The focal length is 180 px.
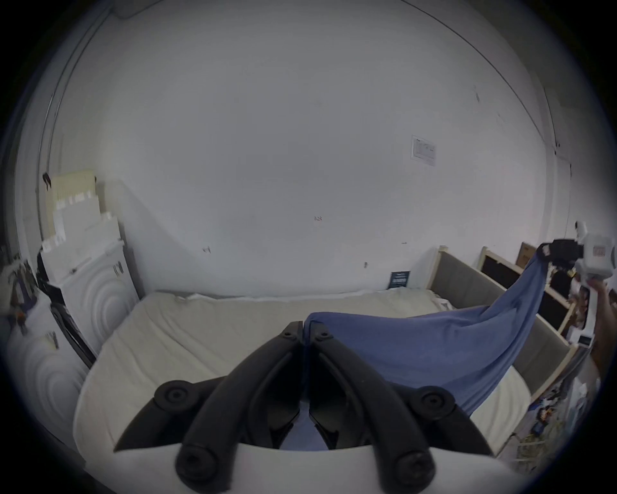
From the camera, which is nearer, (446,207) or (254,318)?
(254,318)

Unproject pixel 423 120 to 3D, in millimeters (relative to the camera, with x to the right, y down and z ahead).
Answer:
(746, -836, 844)

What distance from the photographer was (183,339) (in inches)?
24.37

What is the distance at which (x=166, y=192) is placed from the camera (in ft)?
2.635

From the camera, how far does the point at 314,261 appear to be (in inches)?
42.18

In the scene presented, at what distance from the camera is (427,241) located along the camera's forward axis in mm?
1154

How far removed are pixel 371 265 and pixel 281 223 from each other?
631 mm

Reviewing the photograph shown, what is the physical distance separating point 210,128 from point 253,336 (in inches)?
41.52

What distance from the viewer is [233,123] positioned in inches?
29.38

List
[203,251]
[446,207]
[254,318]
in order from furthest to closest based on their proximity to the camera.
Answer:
[446,207] > [203,251] > [254,318]

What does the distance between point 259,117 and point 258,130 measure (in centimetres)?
7.3

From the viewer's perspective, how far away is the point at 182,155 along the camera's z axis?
75.4 cm

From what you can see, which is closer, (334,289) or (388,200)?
(388,200)

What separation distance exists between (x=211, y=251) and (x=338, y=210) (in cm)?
76.4

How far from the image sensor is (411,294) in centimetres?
110.7

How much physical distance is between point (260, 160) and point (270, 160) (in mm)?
51

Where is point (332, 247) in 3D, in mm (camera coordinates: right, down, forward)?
(137, 0, 1059)

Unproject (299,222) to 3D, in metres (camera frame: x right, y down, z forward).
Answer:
(-0.052, -0.138, 0.981)

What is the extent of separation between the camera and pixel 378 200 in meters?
1.002

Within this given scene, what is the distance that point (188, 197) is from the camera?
2.761 feet

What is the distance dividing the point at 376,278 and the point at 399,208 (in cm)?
49.3

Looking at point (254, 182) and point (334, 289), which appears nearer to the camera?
point (254, 182)

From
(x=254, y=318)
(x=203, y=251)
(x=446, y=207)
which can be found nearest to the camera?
(x=254, y=318)
